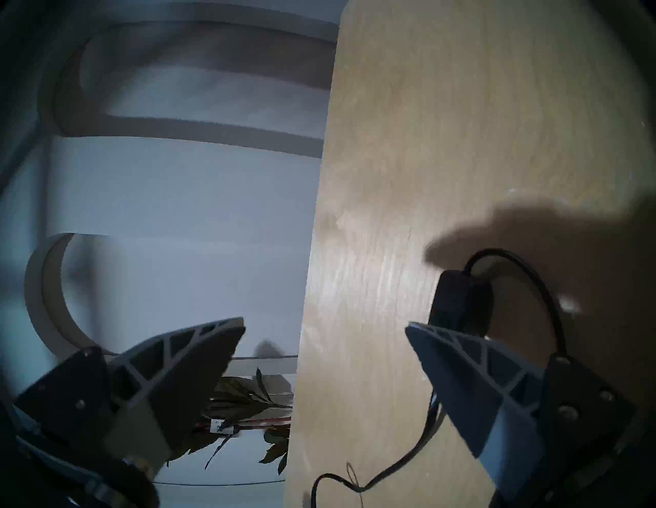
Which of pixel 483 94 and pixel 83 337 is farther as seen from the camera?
pixel 83 337

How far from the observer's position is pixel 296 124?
146.7 centimetres

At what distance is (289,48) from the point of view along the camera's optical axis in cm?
137.7

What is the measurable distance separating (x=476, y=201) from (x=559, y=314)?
0.218 ft

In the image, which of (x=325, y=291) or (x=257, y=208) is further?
(x=257, y=208)

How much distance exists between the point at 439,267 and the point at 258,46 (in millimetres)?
1786

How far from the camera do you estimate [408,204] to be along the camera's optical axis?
17.8 cm

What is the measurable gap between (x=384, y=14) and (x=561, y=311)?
297 mm

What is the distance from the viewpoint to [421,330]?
0.095m

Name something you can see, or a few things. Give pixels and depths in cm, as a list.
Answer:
- black inline switch (461, 304): 10.6 cm

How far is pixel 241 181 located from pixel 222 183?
98 millimetres

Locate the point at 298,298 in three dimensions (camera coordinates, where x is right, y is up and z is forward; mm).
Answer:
(-169, -299, 1614)

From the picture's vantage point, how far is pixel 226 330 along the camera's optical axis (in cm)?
9.1

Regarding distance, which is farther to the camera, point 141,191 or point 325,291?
point 141,191

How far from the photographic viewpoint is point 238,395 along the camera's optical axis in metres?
1.359

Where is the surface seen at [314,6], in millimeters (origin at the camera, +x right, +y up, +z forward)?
(-59, 1408, 1186)

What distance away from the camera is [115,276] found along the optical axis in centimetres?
131.6

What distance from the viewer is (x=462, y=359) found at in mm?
71
